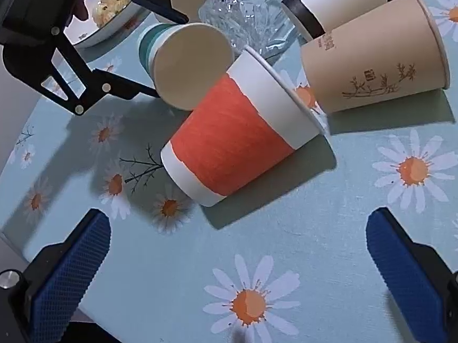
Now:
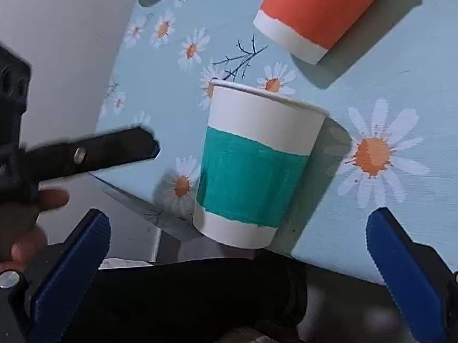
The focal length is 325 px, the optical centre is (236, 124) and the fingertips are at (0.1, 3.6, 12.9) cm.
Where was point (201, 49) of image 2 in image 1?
[112, 137]
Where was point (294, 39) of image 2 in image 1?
[194, 183]
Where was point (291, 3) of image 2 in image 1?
[200, 148]
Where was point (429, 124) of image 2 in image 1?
[308, 291]
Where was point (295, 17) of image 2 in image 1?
[200, 164]
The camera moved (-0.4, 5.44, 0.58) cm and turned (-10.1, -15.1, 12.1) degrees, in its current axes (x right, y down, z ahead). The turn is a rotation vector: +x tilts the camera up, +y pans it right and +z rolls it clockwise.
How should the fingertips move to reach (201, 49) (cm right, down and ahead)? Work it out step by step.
Match in image 1: (112, 137)
Lens distortion: too large to triangulate
Estimated depth ≈ 35.0 cm
Right of the camera ≈ -3.9 cm
Down from the camera ≈ -8.3 cm
From the fingertips = (right, down, depth) - fingertips = (-3.9, -8.3, 35.0) - (0.1, 3.6, 12.9) = (-4.0, -11.9, 22.1) cm
Between the fingers? no
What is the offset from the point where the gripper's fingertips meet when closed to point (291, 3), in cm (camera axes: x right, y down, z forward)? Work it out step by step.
Match in image 1: (200, 148)
Lens distortion: too large to triangulate
Estimated depth ≈ 18.7 cm
Right of the camera ≈ 3.4 cm
Down from the camera ≈ -7.4 cm
From the fingertips = (right, down, depth) - fingertips = (3.4, -7.4, 18.7) - (0.1, 3.6, 12.9) = (3.3, -11.0, 5.8) cm
Between the fingers? no
